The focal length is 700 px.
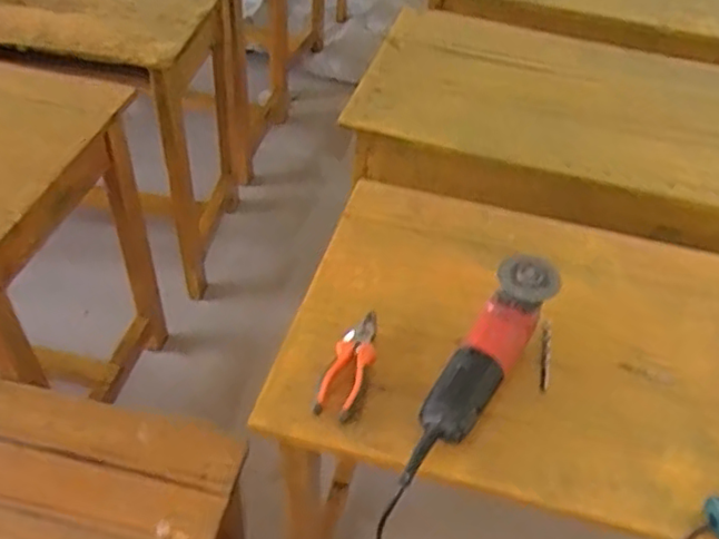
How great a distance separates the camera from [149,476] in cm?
104.6

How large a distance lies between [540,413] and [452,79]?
0.668 m

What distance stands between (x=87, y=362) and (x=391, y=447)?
0.918 m

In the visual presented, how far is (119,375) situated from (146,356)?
15.8 cm

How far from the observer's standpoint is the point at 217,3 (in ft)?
5.240

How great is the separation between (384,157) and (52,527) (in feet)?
2.578

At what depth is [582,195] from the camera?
3.912 feet

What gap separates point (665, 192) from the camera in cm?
117.0

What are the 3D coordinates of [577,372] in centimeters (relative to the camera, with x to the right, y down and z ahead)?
(27.2, 12.8, 87.9)

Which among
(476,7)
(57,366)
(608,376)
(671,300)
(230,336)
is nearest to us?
(608,376)

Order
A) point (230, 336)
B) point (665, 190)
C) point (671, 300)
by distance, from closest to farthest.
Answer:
point (671, 300) < point (665, 190) < point (230, 336)

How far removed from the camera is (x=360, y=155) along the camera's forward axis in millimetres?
1259

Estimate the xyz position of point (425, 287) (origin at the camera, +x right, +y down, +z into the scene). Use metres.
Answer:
(0.093, 0.026, 0.986)

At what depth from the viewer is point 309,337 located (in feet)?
2.914

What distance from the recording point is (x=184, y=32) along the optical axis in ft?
4.696

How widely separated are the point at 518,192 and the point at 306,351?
54.0 cm

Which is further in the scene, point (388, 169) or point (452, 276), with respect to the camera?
point (388, 169)

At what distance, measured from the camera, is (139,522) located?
100.1 centimetres

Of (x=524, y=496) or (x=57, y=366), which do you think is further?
(x=57, y=366)

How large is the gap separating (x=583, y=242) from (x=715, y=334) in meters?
0.223

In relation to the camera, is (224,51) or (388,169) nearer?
(388,169)

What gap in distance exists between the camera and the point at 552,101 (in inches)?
50.82

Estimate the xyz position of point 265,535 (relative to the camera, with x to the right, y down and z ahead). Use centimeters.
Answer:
(-18.1, 51.1, 135.6)
